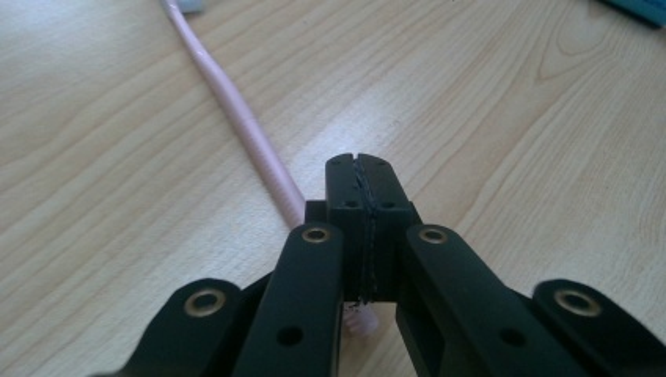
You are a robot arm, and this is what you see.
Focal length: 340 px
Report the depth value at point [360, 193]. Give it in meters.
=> approximately 0.088 m
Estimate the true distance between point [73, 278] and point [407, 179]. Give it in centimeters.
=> approximately 12.4 cm
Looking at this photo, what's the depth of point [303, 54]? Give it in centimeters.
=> approximately 16.3 cm
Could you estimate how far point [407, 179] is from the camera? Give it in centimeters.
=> approximately 14.1 cm
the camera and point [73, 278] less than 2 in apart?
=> nope
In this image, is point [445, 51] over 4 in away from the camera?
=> yep
